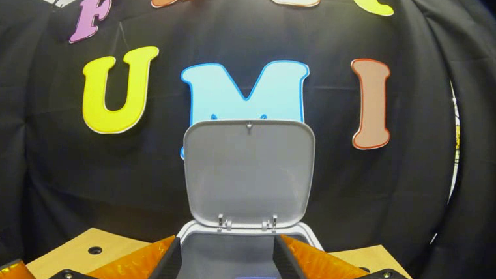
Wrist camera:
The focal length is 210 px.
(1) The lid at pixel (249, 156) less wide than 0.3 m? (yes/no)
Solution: Yes
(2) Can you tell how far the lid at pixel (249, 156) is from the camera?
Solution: Around 12 in
